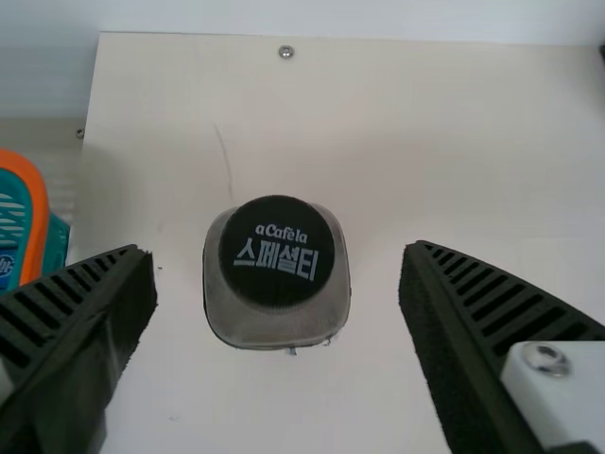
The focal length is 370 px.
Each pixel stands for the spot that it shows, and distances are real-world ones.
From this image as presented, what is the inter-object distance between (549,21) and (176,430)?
45.9 cm

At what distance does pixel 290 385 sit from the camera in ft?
0.858

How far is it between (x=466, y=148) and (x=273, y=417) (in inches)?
10.57

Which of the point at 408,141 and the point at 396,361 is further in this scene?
the point at 408,141

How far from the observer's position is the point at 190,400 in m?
0.254

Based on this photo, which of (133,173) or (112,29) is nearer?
(133,173)

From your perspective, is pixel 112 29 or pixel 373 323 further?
pixel 112 29

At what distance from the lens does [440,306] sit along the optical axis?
89 millimetres

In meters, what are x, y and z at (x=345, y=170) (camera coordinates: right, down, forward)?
(0.036, -0.042, 0.310)

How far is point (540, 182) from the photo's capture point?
0.321m

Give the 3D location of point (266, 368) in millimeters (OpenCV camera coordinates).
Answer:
(-26, 105, 263)

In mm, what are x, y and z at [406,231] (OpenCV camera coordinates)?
(85, 8, 299)

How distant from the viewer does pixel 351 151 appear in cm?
31.5

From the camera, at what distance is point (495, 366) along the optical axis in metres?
0.070

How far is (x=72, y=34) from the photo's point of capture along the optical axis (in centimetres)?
33.1

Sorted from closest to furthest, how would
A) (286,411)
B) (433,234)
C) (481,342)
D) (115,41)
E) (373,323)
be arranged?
(481,342), (286,411), (373,323), (433,234), (115,41)

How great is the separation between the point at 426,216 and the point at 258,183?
141 mm

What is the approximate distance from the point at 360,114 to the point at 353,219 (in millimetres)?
97

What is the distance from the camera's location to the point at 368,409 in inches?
10.27

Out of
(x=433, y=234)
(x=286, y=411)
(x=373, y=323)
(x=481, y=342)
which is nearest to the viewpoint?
(x=481, y=342)

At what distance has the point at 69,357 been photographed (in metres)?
0.072

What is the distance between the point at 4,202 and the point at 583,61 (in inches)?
21.44

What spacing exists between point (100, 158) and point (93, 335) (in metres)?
0.259
